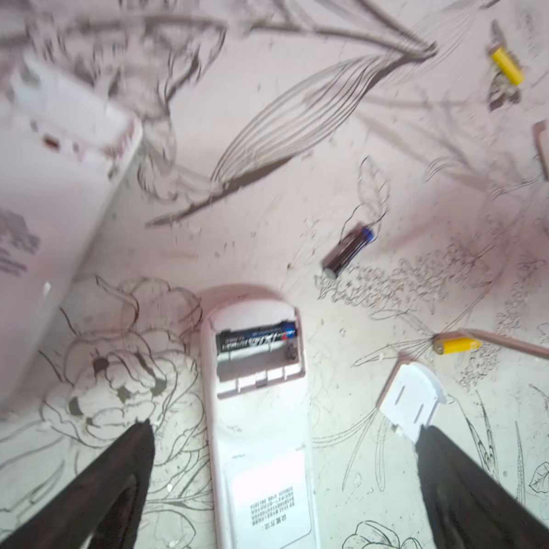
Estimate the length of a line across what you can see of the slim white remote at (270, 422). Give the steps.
True span ≈ 5.5 cm
Opposite edges: (208, 428), (307, 420)
Span in pixels = √((307 - 208)² + (428 - 420)²) = 99 px
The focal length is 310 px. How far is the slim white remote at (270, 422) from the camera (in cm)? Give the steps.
Distance from the camera = focal length · true span / span in pixels = 310 · 5.5 / 99 = 17.2 cm
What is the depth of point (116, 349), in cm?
14.9
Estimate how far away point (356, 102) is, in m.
0.222
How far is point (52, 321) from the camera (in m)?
0.139
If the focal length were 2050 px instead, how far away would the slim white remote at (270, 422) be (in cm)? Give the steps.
Distance from the camera = focal length · true span / span in pixels = 2050 · 5.5 / 99 = 113.9 cm
